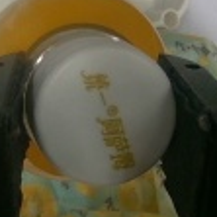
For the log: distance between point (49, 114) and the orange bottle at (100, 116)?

approximately 0.011 m

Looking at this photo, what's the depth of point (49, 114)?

approximately 0.089 m

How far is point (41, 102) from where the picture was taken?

approximately 0.089 m

